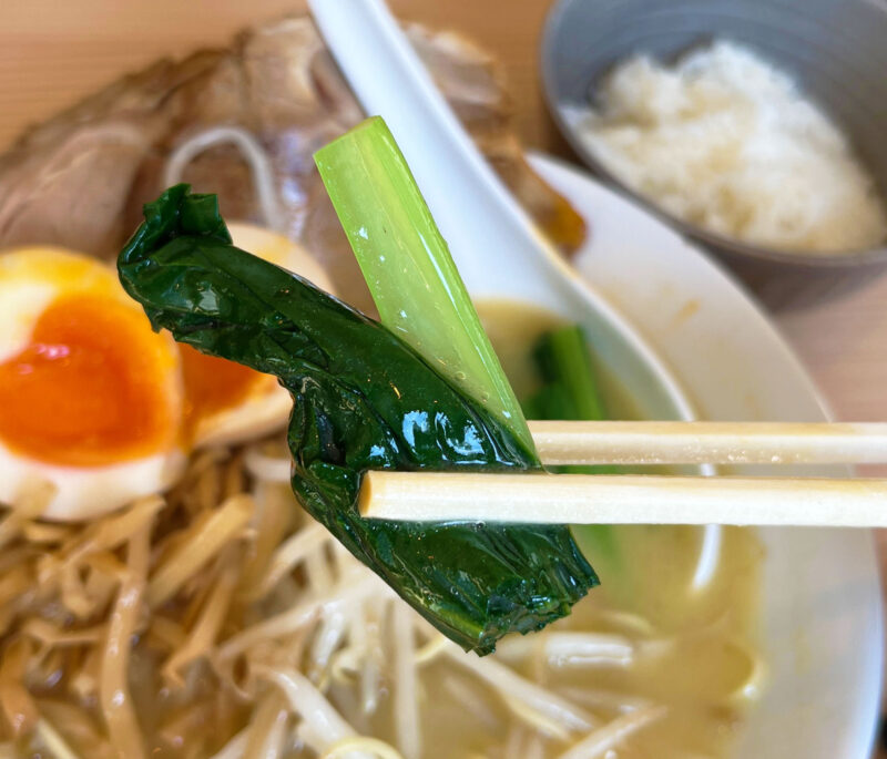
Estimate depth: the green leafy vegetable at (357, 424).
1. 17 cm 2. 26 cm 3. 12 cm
3
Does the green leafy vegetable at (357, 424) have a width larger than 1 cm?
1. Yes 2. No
1
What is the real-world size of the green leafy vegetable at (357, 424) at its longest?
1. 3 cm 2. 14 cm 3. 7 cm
3
